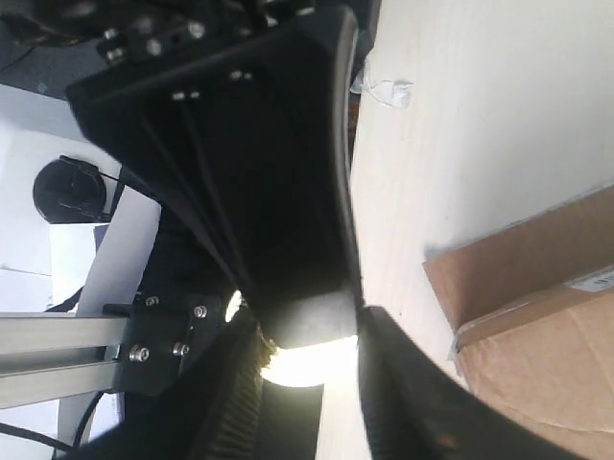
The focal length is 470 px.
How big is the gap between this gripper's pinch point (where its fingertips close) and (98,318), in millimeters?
169

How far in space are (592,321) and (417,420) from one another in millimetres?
144

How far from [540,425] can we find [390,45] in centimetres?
27.0

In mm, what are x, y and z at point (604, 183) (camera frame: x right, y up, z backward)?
(178, 18, -284)

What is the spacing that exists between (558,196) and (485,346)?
0.142 metres

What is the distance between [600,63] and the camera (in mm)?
299

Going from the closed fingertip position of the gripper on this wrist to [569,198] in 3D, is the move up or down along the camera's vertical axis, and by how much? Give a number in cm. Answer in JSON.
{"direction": "up", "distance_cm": 4.2}

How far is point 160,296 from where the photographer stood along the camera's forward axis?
313mm

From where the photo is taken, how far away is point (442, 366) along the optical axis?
296 mm

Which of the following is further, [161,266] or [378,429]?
[161,266]

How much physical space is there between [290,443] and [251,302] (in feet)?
0.824

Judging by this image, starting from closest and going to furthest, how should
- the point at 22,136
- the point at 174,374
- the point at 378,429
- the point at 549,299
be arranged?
the point at 378,429
the point at 549,299
the point at 174,374
the point at 22,136

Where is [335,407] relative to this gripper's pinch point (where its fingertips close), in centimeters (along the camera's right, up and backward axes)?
(1.8, -9.5, -19.5)

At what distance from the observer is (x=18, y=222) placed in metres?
0.452

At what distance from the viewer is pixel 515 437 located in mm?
65

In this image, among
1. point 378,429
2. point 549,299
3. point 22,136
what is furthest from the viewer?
point 22,136

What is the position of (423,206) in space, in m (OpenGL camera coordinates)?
(0.080, 0.005, -0.321)

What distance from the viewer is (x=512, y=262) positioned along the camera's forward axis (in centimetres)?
29.3

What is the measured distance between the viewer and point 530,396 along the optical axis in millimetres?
185

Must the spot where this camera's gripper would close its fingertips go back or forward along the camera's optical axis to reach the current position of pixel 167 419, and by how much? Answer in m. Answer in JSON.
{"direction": "back", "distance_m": 0.050}

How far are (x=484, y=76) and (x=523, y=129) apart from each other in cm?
4.7

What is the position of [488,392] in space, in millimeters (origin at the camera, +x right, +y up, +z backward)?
(73, -72, -191)

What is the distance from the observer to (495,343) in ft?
0.632

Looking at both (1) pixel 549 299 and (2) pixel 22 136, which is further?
(2) pixel 22 136

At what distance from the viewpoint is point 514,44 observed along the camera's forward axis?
0.321m

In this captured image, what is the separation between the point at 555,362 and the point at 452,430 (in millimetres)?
142

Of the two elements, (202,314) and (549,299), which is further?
(202,314)
